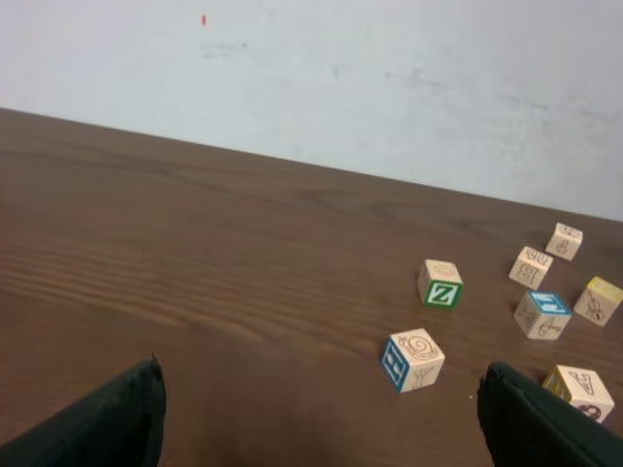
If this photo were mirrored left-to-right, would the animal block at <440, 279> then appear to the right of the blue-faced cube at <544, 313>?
yes
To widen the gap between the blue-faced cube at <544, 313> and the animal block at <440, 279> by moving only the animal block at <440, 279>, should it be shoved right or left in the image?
left
